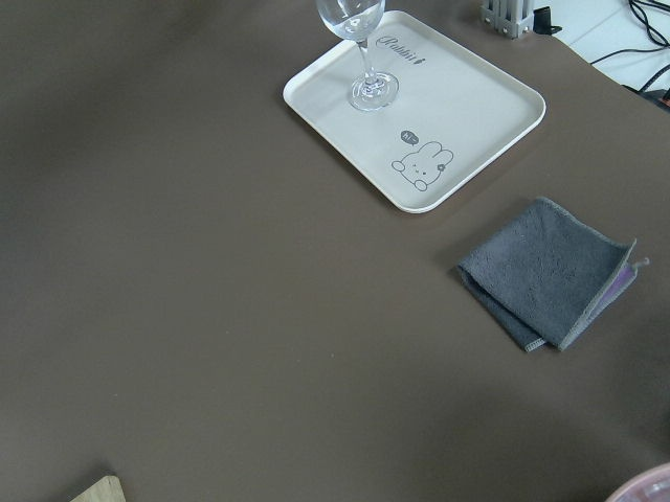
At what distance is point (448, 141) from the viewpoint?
591 millimetres

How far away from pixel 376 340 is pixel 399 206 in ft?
0.515

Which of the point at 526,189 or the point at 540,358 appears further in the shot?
the point at 526,189

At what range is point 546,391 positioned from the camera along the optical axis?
1.427 ft

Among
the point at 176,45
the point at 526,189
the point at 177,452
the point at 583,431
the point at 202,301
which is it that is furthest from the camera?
the point at 176,45

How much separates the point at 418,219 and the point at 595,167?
0.197 metres

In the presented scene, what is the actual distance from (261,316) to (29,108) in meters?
0.649

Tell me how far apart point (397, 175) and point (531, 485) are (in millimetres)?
353

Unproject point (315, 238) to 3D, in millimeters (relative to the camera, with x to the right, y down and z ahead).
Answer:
(-25, -12, 576)

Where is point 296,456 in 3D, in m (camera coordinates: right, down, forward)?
(-0.038, 0.199, 0.465)

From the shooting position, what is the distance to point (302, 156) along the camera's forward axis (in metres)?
0.643

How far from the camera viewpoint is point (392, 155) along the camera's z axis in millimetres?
604

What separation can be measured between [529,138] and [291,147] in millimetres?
300

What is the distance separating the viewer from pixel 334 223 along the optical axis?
1.901ft

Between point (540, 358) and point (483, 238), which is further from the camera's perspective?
point (483, 238)

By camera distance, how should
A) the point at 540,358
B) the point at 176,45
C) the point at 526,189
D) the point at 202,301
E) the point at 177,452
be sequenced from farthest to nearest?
the point at 176,45, the point at 202,301, the point at 526,189, the point at 177,452, the point at 540,358

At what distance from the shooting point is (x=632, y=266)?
460 mm

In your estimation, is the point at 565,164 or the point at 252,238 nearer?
the point at 565,164

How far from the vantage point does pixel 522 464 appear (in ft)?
1.356

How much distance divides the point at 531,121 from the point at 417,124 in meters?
0.135

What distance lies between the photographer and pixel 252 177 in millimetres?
649

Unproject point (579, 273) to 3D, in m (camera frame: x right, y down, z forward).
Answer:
(0.236, 0.023, 0.469)

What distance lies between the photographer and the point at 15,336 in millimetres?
625
